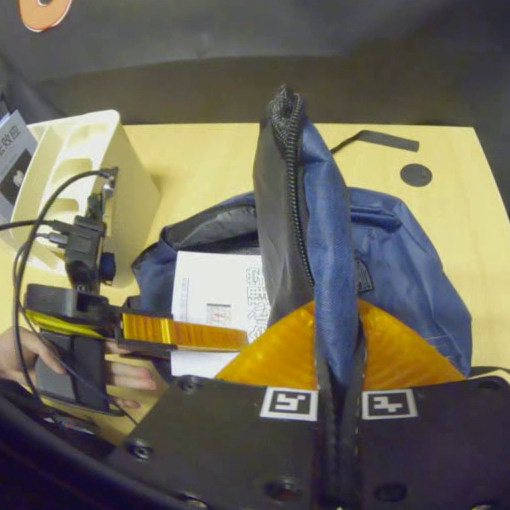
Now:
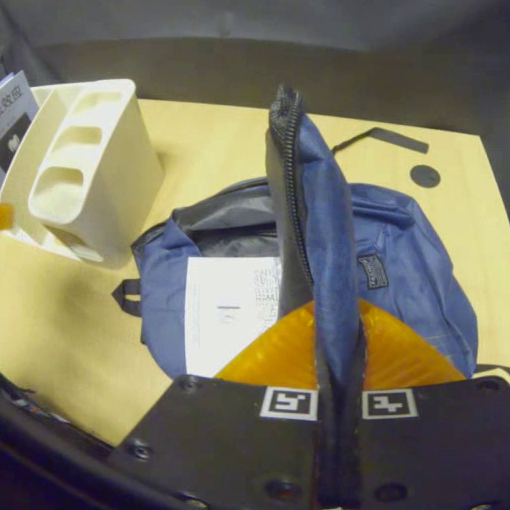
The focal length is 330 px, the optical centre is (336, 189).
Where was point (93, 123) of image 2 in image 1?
[84, 155]
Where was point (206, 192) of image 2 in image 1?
[197, 209]
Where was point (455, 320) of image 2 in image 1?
[445, 323]
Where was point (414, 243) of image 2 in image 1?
[401, 245]
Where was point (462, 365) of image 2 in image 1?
[459, 366]
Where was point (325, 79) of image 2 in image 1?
[307, 87]
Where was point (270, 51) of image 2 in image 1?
[248, 66]
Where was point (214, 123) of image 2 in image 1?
[206, 141]
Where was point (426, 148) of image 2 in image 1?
[417, 146]
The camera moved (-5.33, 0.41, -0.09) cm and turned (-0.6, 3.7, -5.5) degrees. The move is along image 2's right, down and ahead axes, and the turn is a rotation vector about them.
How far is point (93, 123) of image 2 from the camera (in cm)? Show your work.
Same point in image 1: (84, 155)
Lens distortion: too large to triangulate
Depth by eye: about 35.8 cm
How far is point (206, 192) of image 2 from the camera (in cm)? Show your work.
Same point in image 1: (197, 209)
Lens distortion: too large to triangulate
Depth by eye: about 51.5 cm
